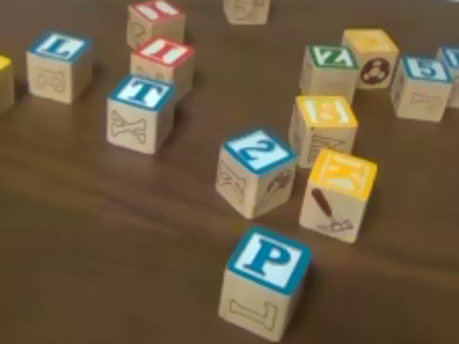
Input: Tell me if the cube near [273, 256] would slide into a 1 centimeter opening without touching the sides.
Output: nope
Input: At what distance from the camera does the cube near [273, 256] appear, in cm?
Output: Approximately 28.1 centimeters.
